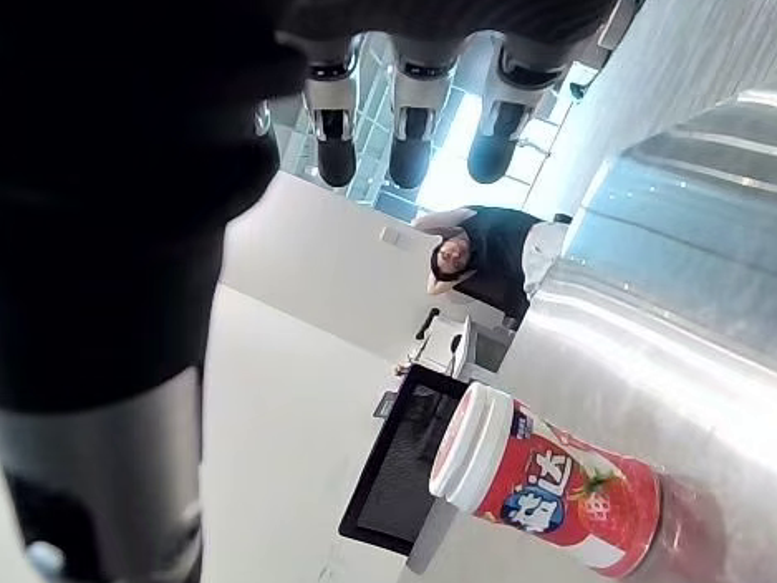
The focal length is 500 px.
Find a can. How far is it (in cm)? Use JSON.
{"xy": [512, 469], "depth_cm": 22.3}
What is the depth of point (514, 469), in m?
0.22
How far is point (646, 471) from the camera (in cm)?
25.6
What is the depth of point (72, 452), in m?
0.06
